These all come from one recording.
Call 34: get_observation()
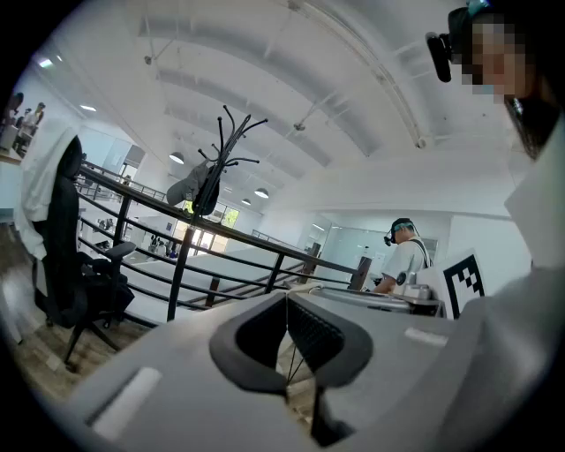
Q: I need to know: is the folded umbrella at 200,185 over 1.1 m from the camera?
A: No
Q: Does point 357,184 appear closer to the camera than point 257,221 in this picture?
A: Yes
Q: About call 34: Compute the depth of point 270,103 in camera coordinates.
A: 2.35 m
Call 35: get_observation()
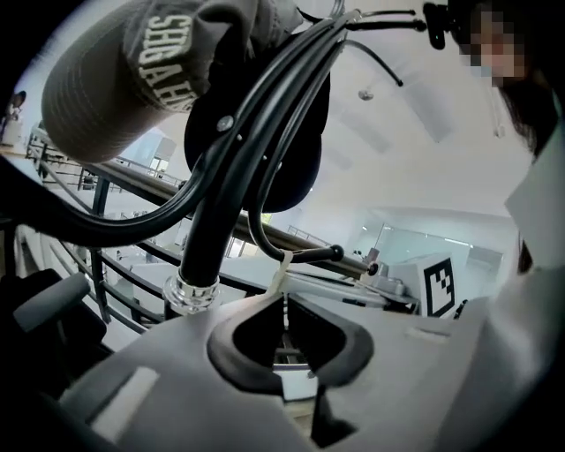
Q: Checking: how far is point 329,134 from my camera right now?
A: 2.97 m
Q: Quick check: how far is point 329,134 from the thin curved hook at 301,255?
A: 3.94 m
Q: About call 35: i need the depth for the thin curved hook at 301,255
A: 0.14 m
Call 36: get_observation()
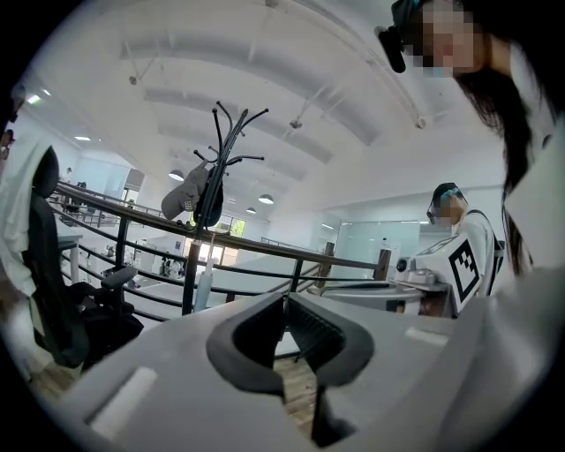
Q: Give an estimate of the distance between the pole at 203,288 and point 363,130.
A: 3.59 m
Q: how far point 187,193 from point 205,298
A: 0.49 m
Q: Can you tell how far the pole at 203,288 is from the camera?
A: 0.54 m
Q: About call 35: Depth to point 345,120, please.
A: 2.36 m
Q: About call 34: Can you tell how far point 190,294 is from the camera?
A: 2.10 m
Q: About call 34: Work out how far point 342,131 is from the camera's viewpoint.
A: 2.44 m
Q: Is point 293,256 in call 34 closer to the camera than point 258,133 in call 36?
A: Yes
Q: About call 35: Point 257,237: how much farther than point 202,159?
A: 0.05 m
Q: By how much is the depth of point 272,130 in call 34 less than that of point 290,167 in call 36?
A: 1.18 m
